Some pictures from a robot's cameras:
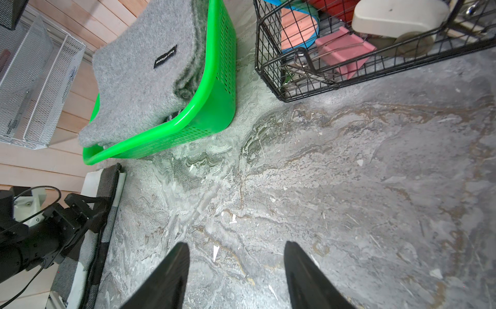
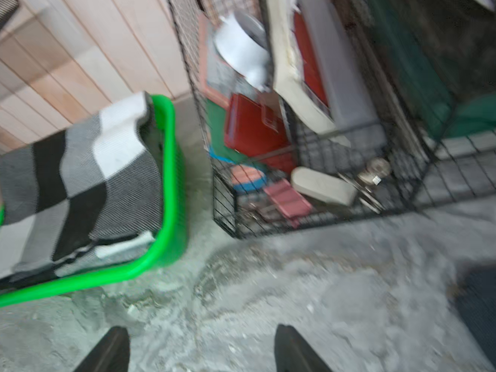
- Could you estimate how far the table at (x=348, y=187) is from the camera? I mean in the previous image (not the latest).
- 16.8 cm
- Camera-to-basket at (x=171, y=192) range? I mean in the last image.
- 29.7 cm
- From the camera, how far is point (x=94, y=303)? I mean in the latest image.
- 37.9 cm
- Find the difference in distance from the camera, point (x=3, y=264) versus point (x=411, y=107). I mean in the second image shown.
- 4.7 cm
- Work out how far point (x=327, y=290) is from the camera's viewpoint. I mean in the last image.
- 28.9 cm
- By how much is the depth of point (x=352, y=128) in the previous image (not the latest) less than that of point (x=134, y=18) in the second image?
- 24.2 cm
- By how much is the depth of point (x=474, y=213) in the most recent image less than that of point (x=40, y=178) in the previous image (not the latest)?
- 22.9 cm
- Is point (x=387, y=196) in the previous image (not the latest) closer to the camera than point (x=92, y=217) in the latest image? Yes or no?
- Yes
